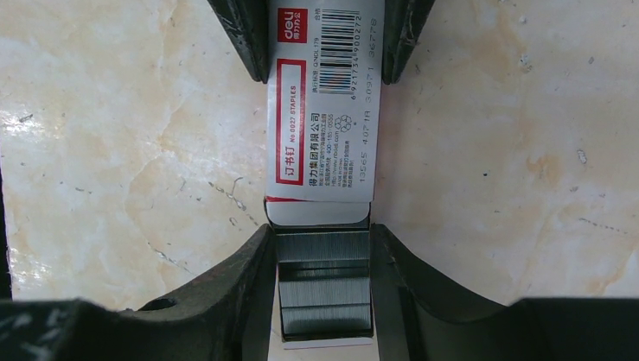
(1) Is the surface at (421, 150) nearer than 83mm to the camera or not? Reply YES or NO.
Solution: NO.
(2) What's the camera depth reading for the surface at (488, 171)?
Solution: 140mm.
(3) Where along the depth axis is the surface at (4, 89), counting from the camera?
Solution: 142mm.
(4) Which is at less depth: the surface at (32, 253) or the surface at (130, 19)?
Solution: The surface at (130, 19).
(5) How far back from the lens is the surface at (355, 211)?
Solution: 138mm.
